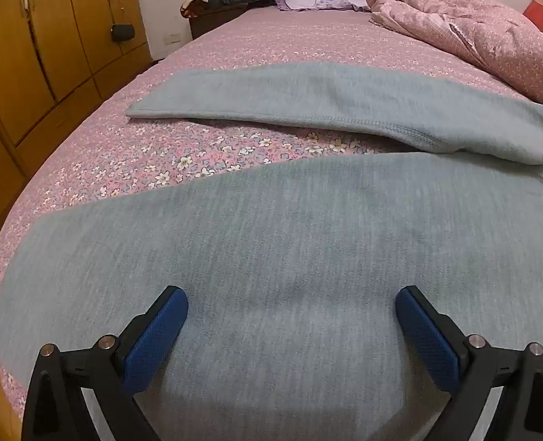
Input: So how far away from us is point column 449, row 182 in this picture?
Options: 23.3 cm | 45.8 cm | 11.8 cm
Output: 11.8 cm
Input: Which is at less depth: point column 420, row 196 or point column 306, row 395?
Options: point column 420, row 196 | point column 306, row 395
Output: point column 306, row 395
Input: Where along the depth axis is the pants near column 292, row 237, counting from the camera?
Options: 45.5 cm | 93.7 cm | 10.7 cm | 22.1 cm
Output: 10.7 cm
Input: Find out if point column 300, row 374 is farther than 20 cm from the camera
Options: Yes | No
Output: No
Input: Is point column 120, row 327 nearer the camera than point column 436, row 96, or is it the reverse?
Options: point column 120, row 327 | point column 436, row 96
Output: point column 120, row 327
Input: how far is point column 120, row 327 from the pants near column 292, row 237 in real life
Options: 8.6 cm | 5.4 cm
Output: 8.6 cm
